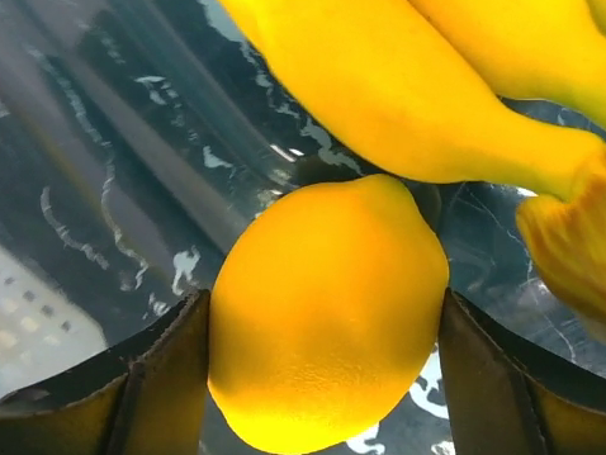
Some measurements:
> What depth would a depth sensor at the camera report for point 541,312? In inches, please. A rough figure will do. Spell it out.
seven inches
> What's the range from the camera to the lemon at 328,355? In inches, please. A rough figure will do. Spell it out.
five inches
> I need to know which of point 541,167 and point 162,280 is farther from the camera.
point 162,280
> How distant is point 541,312 from the lemon at 328,355? In inches, please. A rough figure will do. Spell it out.
four inches
> Which is nearer to the camera, would you say: point 403,322 or point 249,212?
point 403,322
> distance from point 541,167 to point 169,439? In inches, please. A rough figure will do. Spell it out.
four inches
> How far is point 162,280 from point 403,322? In inches, please. A rough figure will do. Spell it out.
five inches
